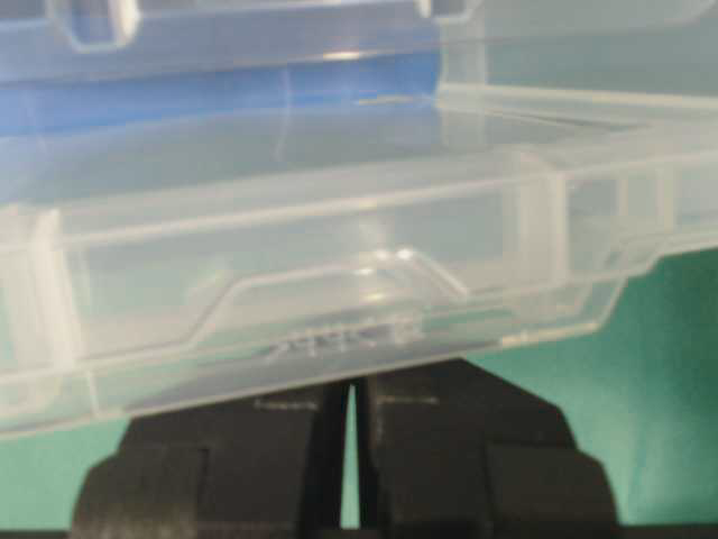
Quick sanity check: the spot at column 544, row 356 more than 20 cm out from the camera? Answer yes or no. Answer: yes
I'd like the distance from the camera to the spot at column 695, row 297. I need it in cm. Answer: around 29.2 cm
How far from the camera would you say the spot at column 44, row 499 is, in cm? Answer: around 26.9 cm
